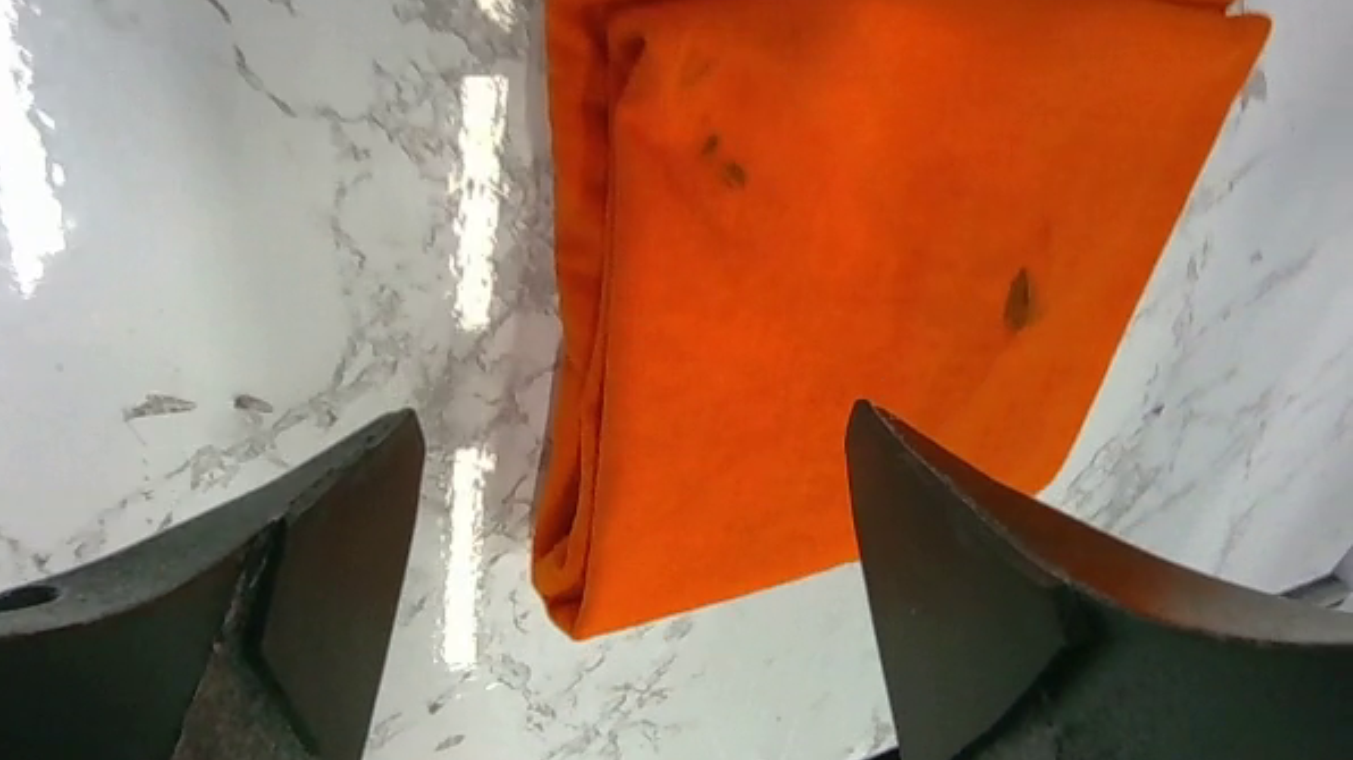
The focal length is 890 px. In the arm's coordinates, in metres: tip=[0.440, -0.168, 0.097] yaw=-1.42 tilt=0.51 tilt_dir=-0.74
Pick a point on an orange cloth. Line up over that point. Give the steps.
Orange cloth: at (881, 144)
Going straight down, the gripper lands at: (492, 218)
Offset right in the image ≈ 0.090 m
Offset up in the image ≈ 0.015 m
Image right, in the arm's axes = (cos(yaw), sin(yaw)) = (cos(-1.42), sin(-1.42)) = (0.150, -0.989)
Image up, in the arm's axes = (-sin(yaw), cos(yaw)) = (0.989, 0.150)
Move = offset right × image right + offset up × image up = 0.090 × (0.150, -0.989) + 0.015 × (0.989, 0.150) = (0.028, -0.087) m
Goal = tip + move = (0.440, -0.168) + (0.028, -0.087) = (0.468, -0.255) m
Distance to move = √(0.028² + (-0.087)²) = 0.091 m
Lined up to begin with (within 0.02 m)? 0.091 ≥ 0.02, so no
